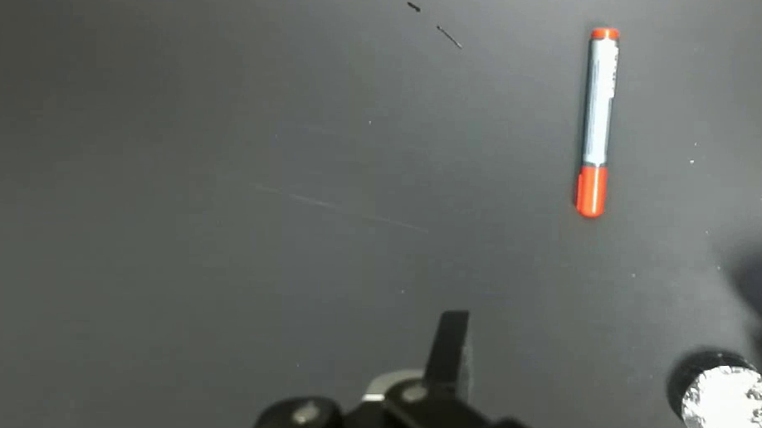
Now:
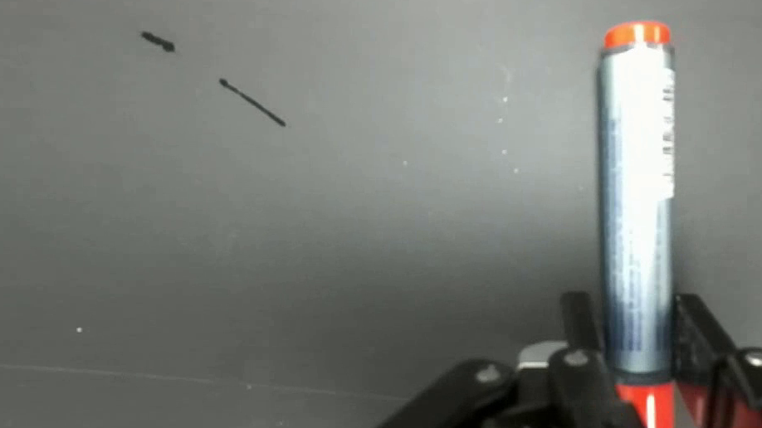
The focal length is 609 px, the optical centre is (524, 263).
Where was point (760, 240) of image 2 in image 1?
[646, 120]
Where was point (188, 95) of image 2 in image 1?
[423, 31]
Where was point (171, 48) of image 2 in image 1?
[419, 10]
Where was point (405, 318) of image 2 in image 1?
[500, 135]
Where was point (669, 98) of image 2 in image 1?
[616, 59]
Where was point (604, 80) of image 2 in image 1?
[592, 49]
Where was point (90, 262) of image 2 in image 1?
[375, 96]
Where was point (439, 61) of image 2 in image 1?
[527, 29]
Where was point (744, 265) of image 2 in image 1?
[638, 130]
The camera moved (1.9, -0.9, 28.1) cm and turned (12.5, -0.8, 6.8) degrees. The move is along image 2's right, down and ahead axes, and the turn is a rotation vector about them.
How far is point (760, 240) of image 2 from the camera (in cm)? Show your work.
Match in image 1: (646, 120)
Lens distortion: small
With the camera's turn undone = (646, 120) rotated by (-12.5, 0.8, -6.8) degrees = (642, 241)
Parallax in x = 642 - 760 = -118 px
Pixels from centre = 642 - 524 = 118 px
Depth = (focal length * move right - pixels from centre * move ahead) / parallax = (609 * 1.9 - 118 * 28.1) / (-118) = (1157.1 - 3315.8) / (-118) = -2158.7 / (-118) = 18.3 cm
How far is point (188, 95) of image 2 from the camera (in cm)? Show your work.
Match in image 1: (423, 31)
Lens distortion: small
With the camera's turn undone = (423, 31) rotated by (-12.5, 0.8, -6.8) degrees = (419, 186)
Parallax in x = 419 - 188 = 231 px
Pixels from centre = 419 - 524 = -105 px
Depth = (focal length * move right - pixels from centre * move ahead) / parallax = (609 * 1.9 - (-105) * 28.1) / 231 = (1157.1 - (-2950.5)) / 231 = 4107.6 / 231 = 17.8 cm
